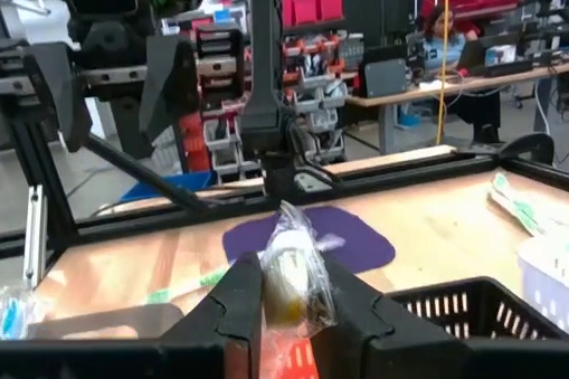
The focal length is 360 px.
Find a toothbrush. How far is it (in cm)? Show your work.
Position in the image: (287, 252)
Edge pixels: (261, 266), (326, 271)
Size in the image = √((326 − 261)² + (271 − 266)²) = 65 px
Physical size ≈ 1.6 cm
Distance from the camera = focal length × physical size ÷ size in the image = 360 × 1.6 ÷ 65 = 8.9 cm
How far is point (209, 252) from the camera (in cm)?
49.0
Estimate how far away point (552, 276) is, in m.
0.21
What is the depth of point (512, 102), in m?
3.86
